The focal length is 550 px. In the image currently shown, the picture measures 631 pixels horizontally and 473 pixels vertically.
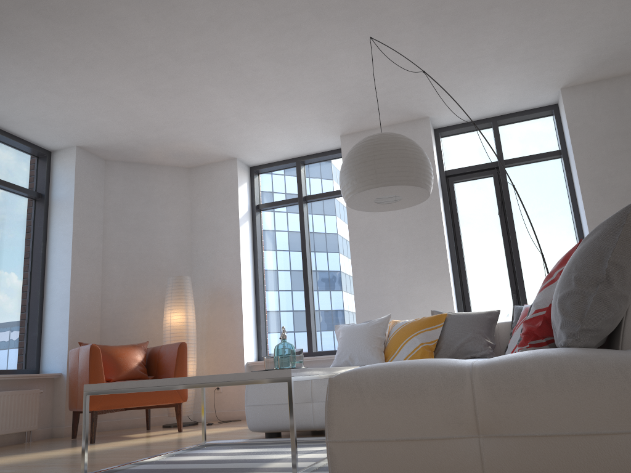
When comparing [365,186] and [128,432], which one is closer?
[365,186]

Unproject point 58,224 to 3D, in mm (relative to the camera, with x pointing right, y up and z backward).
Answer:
(-2723, 127, -5785)

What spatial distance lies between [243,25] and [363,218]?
247 cm

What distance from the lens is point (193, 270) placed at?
254 inches

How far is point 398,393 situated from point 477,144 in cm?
508

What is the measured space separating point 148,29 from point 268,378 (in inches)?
117

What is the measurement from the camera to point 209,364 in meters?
6.12

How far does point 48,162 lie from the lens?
5984 millimetres

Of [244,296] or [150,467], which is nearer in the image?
[150,467]

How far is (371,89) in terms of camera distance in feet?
17.0

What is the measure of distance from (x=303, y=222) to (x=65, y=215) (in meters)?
2.60

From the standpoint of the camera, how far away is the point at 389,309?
18.2 ft

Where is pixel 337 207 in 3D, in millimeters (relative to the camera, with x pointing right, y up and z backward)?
(267, 348, -6489)

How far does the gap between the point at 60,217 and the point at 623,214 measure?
5513 millimetres

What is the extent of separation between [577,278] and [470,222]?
14.1ft

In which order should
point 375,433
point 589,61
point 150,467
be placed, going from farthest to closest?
point 589,61 > point 150,467 > point 375,433

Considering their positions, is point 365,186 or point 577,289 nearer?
point 577,289

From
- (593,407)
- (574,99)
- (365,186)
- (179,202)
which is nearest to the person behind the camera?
(593,407)

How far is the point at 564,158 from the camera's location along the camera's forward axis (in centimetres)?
561

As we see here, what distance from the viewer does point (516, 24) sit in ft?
14.3

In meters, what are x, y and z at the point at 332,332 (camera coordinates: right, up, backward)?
(0.19, -1.09, -6.19)

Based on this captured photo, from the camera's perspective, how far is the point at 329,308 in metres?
6.26

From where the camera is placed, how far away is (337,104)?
17.8 feet
